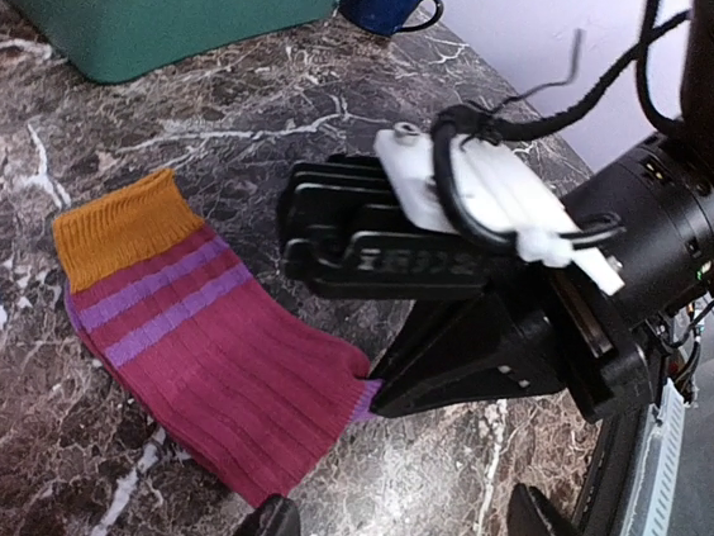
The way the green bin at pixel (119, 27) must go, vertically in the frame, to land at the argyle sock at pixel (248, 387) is down.
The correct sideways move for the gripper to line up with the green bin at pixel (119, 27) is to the left.
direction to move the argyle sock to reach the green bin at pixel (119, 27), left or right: left
